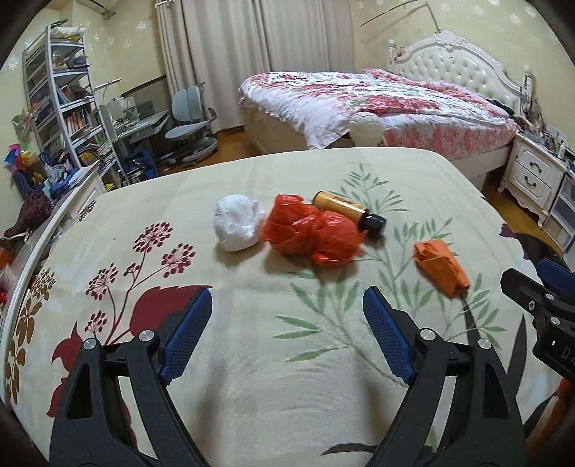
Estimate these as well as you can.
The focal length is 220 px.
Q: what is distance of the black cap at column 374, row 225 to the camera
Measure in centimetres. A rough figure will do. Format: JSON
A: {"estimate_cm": 18}
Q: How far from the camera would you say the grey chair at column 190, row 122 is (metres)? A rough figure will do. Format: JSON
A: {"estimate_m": 2.05}
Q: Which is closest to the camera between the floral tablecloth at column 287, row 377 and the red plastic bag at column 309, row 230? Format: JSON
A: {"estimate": "floral tablecloth"}
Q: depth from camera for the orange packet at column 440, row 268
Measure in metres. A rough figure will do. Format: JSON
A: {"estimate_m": 0.14}
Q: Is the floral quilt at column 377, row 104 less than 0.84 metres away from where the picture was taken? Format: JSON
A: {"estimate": true}
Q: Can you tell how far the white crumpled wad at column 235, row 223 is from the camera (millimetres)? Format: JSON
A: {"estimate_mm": 180}
